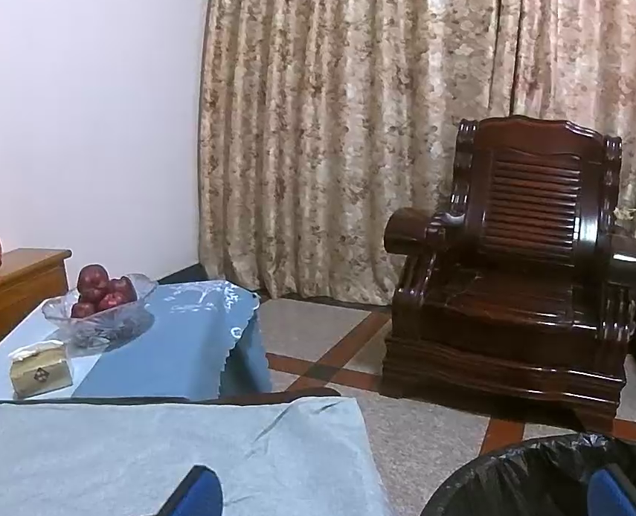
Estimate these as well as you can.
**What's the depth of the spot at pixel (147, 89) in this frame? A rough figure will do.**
228 centimetres

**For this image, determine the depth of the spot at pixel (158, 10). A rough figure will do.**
222 centimetres

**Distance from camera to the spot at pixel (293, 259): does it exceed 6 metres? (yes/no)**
No

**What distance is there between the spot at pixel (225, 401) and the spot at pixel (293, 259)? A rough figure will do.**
194 centimetres

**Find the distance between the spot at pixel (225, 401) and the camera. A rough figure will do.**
64 centimetres

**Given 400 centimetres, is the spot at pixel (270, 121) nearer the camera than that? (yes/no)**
Yes

